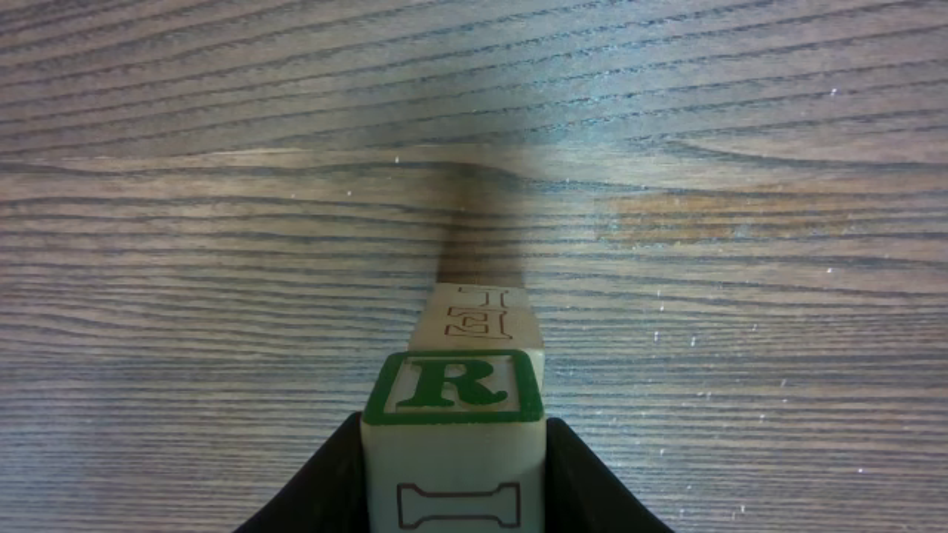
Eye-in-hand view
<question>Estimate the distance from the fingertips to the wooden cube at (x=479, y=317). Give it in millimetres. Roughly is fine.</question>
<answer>37mm</answer>
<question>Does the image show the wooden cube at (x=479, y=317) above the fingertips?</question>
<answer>yes</answer>
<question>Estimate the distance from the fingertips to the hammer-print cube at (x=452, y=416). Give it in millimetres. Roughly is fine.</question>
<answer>19mm</answer>
